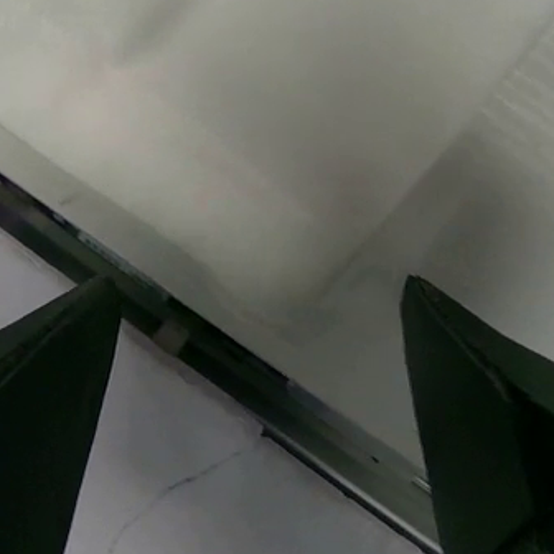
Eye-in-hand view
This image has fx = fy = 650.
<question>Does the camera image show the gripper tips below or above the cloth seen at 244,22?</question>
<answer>below</answer>
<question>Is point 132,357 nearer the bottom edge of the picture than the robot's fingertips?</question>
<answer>yes</answer>
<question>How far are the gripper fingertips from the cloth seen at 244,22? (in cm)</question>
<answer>6.1cm</answer>
